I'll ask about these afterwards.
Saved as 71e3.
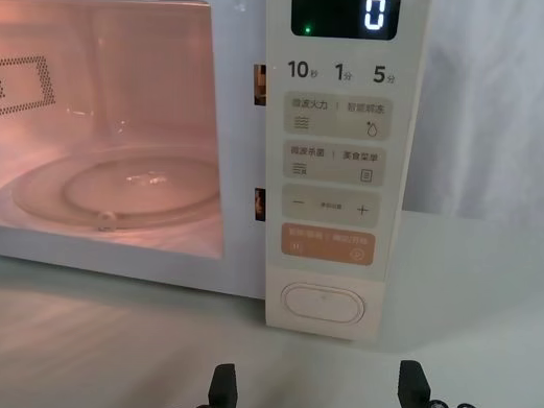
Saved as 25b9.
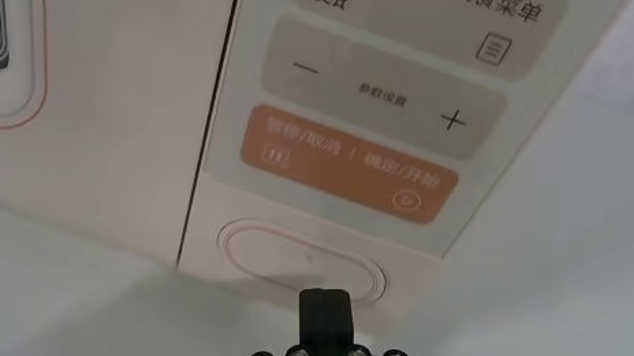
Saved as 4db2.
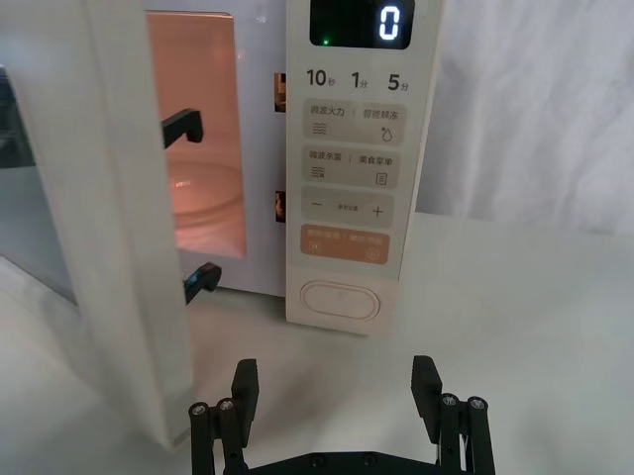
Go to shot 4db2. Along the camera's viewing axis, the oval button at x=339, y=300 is 27.9 cm out.
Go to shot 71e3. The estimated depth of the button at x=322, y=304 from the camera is 28.1 cm.
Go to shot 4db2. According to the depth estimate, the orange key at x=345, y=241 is 25.7 cm from the camera.
